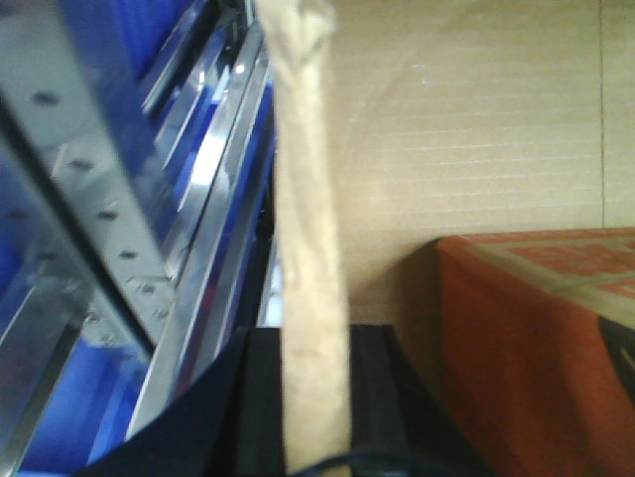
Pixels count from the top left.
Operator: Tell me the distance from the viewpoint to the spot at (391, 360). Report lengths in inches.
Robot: 4 in
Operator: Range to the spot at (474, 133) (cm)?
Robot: 26 cm
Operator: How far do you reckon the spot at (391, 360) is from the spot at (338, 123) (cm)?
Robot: 18 cm
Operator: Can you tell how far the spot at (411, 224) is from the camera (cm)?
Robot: 26 cm
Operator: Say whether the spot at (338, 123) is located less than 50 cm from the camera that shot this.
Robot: yes
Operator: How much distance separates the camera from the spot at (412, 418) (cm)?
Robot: 8 cm
